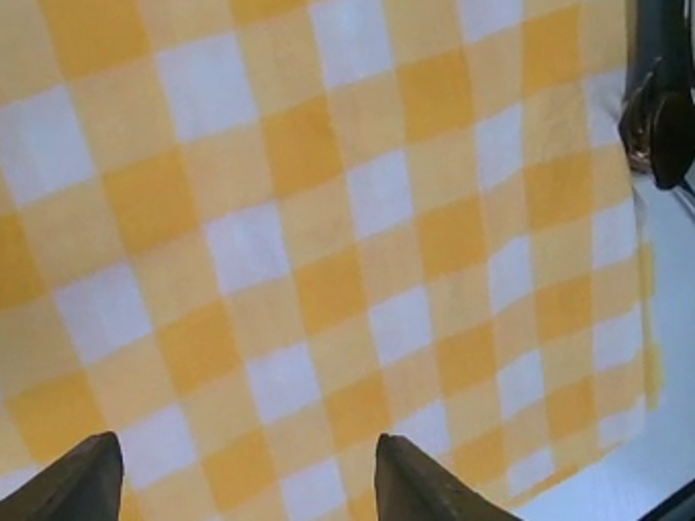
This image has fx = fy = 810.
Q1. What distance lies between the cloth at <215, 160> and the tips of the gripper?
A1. Around 115 mm

